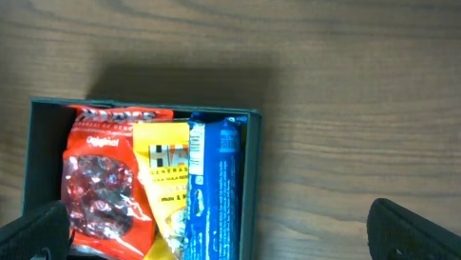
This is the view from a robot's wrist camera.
1. Find the distance between the small box near (52, 116) and the camera. Use m. Answer in a sentence.
I'd estimate 0.290 meters.
2. To grab the small box near (52, 116), do I steer left or right? Tell me briefly.
left
3. whats the distance gripper tips -> the yellow packet near (161, 138)
Use m. Answer in a sentence.
Distance is 0.188 meters.
4. How far would my fingertips travel in a straight line to get to the blue wrapper near (213, 200) (m)? Answer in a sentence.
I'd put it at 0.145 meters.
